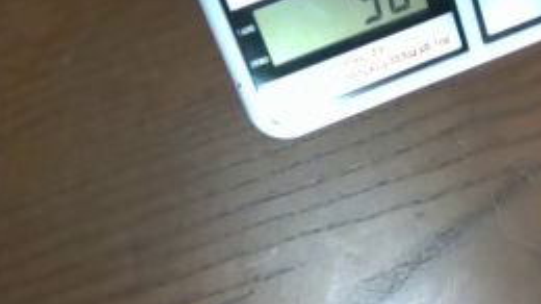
Query: Along the viewing direction, how far away is point x=475, y=236?
Options: 37.0 cm | 24.4 cm
Result: 24.4 cm
Query: Along the viewing direction, how far away is point x=57, y=5?
Options: 15.3 cm | 10.6 cm | 22.1 cm
Result: 22.1 cm
Query: Along the viewing direction, how far away is point x=392, y=296?
Options: 43.9 cm | 24.9 cm
Result: 24.9 cm
Query: Along the viewing direction, how far away is point x=250, y=21?
Options: 20.4 cm | 29.5 cm | 42.6 cm
Result: 20.4 cm
Query: Along the viewing direction, how far away is point x=173, y=155?
Options: 23.3 cm | 2.5 cm | 5.3 cm | 11.1 cm
Result: 23.3 cm
Query: Along the viewing direction, how far away is point x=308, y=225?
Options: 46.6 cm | 90.4 cm | 24.1 cm | 175.2 cm
Result: 24.1 cm
